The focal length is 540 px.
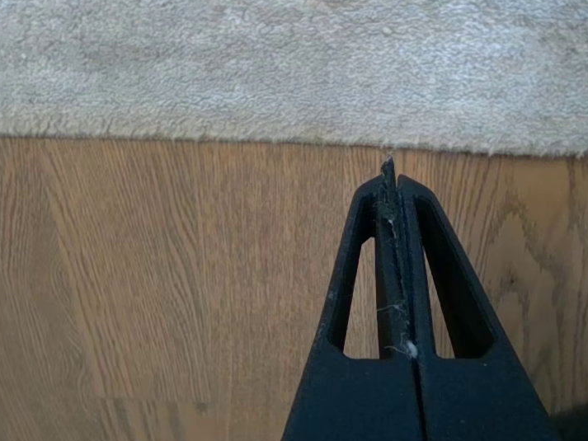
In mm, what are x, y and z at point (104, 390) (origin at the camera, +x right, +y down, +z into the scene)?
(-197, 179, 574)

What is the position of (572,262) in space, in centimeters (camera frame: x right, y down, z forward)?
(24.7, 3.8, 44.6)

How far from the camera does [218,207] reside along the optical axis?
46.6cm

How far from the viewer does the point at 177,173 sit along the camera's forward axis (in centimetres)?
45.8

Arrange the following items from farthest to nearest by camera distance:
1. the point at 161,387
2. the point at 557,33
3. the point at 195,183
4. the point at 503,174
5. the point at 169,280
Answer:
the point at 161,387
the point at 169,280
the point at 195,183
the point at 503,174
the point at 557,33

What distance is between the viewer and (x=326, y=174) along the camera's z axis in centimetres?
44.2

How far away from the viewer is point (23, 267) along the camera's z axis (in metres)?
0.522

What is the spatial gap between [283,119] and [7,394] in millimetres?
439

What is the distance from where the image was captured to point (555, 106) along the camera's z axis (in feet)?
1.217

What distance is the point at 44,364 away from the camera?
571 mm

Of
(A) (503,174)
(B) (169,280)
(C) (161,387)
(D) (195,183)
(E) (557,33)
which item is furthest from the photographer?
(C) (161,387)

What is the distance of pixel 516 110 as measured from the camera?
1.236ft

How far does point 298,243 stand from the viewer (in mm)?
471

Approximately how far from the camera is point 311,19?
38.5cm

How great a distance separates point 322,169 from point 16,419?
0.454 meters

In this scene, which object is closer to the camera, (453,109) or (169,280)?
(453,109)

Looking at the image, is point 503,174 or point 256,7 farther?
point 503,174

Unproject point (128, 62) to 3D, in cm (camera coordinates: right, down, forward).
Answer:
(-12.4, -12.0, 41.5)

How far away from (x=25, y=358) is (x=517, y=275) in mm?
497

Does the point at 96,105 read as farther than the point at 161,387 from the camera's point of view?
No

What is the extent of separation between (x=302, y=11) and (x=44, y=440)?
1.782 feet

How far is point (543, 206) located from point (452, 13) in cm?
17.9

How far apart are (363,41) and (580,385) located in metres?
0.393
